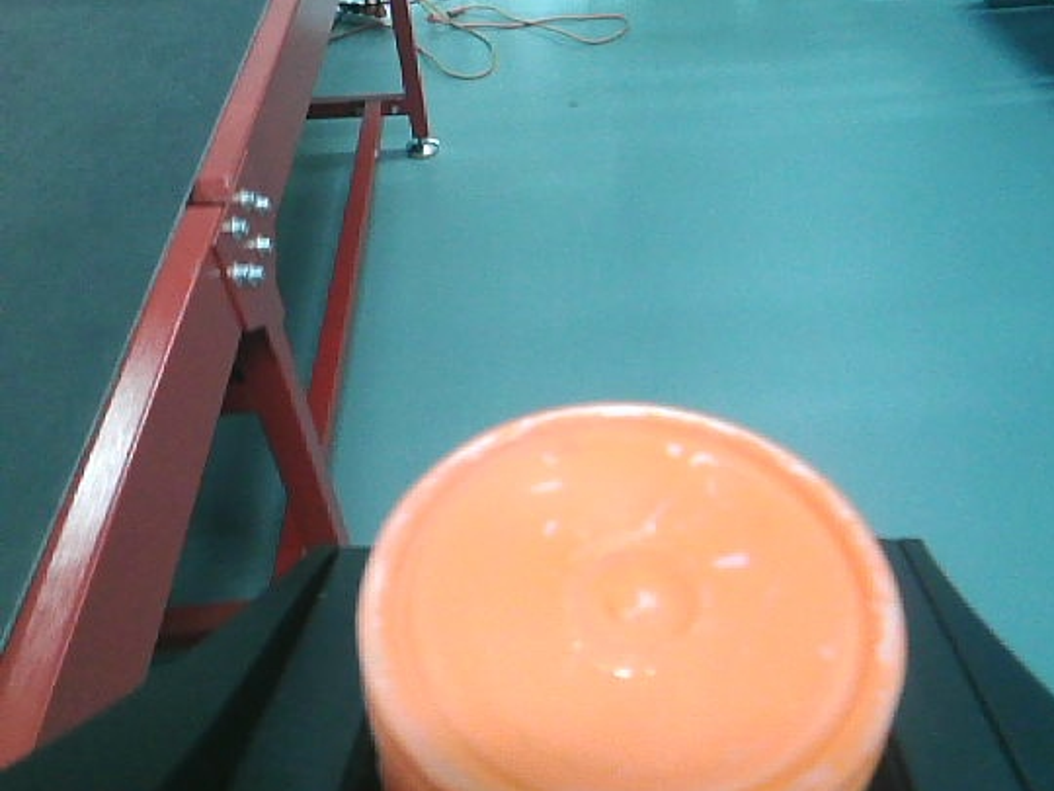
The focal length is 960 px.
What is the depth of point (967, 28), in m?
2.743
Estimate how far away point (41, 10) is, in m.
1.047
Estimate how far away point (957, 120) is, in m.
2.355
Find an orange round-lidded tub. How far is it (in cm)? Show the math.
Location: (631, 620)
Edge pixels: (358, 623), (904, 623)
Span in the image = 904 - 358 = 546 px
Physical span ≈ 4.8 cm
Distance from the camera = focal length × physical span / span in the image = 960 × 4.8 / 546 = 8.4 cm
